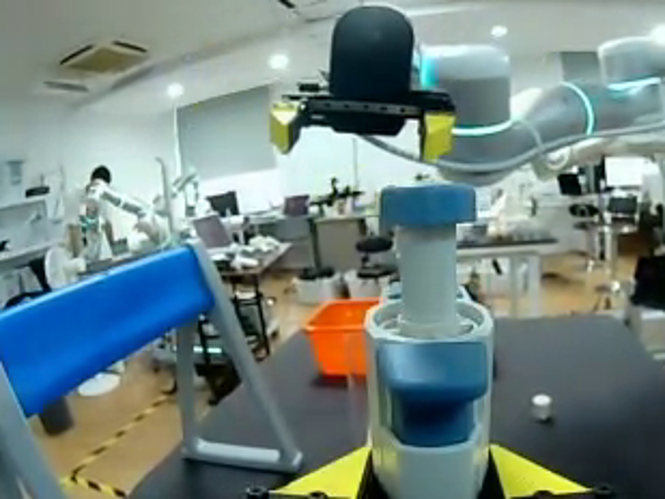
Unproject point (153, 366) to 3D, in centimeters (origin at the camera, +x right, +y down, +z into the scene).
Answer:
(-132.3, 80.8, 306.7)

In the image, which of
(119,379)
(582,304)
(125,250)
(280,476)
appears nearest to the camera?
(280,476)

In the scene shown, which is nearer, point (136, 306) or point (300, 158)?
point (136, 306)

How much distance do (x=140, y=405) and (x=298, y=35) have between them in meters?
3.350

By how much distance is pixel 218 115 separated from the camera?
6076mm

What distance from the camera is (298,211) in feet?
18.362

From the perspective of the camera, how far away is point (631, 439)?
0.405m

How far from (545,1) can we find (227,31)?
2.835m

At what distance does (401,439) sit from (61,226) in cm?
532.2

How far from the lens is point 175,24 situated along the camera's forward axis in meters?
3.367

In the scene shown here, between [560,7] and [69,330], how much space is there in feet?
14.122

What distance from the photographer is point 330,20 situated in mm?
3852

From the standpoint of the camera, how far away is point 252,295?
313.7cm

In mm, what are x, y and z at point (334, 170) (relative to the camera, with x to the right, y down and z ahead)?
(11, -989, 5742)

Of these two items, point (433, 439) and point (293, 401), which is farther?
point (293, 401)

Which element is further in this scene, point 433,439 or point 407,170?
point 407,170

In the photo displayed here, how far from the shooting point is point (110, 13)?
2.814m

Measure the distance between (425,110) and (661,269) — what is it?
2.482 metres

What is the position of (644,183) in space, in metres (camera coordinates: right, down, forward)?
(3.378, -0.794, 4.154)

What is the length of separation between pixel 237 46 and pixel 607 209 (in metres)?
3.838

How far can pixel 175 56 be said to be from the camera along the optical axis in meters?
4.189

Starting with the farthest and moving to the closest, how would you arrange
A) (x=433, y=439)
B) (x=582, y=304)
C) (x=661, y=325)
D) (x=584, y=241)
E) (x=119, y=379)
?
(x=584, y=241)
(x=582, y=304)
(x=119, y=379)
(x=661, y=325)
(x=433, y=439)

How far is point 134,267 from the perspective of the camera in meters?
0.381
